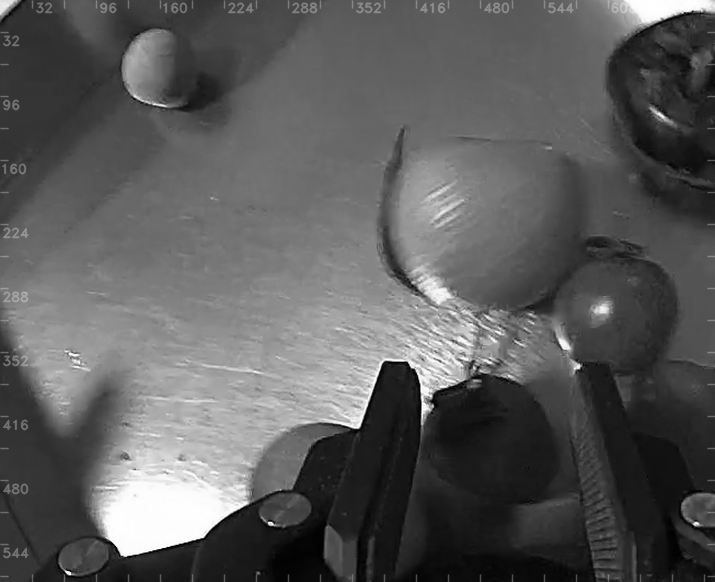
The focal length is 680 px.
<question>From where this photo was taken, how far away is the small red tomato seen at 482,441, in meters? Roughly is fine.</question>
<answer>0.13 m</answer>
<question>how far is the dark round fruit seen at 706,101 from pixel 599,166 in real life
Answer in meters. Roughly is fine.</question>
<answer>0.04 m</answer>
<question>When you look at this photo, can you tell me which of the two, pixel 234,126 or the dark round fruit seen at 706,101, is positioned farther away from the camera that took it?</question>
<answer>pixel 234,126</answer>
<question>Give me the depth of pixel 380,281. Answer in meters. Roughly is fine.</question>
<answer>0.18 m</answer>
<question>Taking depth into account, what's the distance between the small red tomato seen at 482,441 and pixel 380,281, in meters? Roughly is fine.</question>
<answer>0.06 m</answer>
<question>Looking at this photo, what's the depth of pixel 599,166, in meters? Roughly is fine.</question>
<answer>0.17 m</answer>
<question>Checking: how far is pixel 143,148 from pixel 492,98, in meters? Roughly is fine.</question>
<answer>0.12 m</answer>
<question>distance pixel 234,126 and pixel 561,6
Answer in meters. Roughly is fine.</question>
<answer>0.11 m</answer>
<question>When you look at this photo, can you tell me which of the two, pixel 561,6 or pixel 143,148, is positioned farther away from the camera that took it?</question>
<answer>pixel 143,148</answer>
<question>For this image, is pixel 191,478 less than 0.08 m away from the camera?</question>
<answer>no</answer>
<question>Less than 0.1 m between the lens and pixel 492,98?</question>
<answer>no</answer>
